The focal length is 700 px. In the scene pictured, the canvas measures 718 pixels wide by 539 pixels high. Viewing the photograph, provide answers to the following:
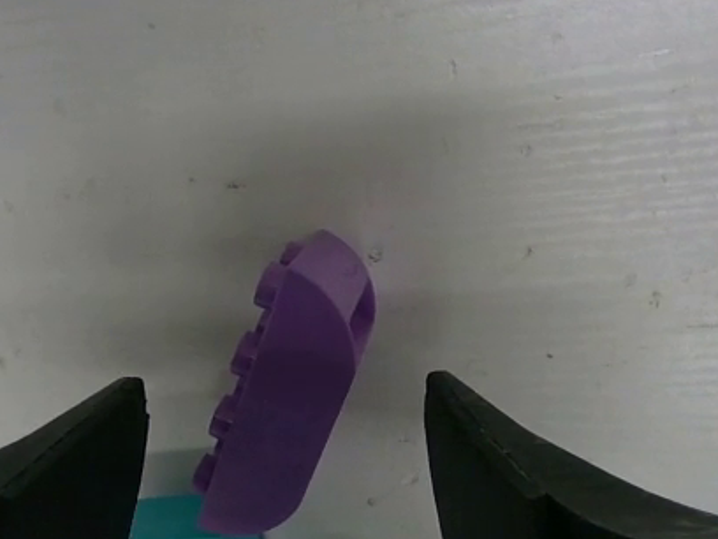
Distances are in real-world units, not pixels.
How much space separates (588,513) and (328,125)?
3.86 inches

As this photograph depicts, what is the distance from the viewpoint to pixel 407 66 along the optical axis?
0.144 metres

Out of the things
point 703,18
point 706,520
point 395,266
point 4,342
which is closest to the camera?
point 706,520

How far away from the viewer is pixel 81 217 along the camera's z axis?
163mm

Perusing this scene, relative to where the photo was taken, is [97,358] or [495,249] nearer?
[495,249]

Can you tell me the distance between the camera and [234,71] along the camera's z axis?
149 mm

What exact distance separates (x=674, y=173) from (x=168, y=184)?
0.107m

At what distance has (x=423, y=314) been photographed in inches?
6.21

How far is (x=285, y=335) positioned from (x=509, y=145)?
0.060 meters

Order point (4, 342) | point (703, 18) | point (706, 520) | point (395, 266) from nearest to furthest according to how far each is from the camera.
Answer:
point (706, 520), point (703, 18), point (395, 266), point (4, 342)

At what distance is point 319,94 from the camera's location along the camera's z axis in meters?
0.147

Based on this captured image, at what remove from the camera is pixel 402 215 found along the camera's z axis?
152mm

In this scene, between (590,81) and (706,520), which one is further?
(590,81)

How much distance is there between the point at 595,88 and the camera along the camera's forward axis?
14.0cm

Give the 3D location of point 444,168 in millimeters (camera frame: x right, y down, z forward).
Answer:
(18, -21, 148)

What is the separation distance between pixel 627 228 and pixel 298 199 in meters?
0.069

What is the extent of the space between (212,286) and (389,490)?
0.067 metres

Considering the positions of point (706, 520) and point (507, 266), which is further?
point (507, 266)

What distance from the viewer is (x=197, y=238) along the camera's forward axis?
6.31 inches

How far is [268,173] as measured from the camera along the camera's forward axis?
0.154m

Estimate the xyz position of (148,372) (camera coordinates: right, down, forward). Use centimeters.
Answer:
(-5.3, 2.6, 17.2)

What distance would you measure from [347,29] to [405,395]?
0.269 ft

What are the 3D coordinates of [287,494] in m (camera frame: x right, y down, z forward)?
(-0.015, 0.046, 0.140)
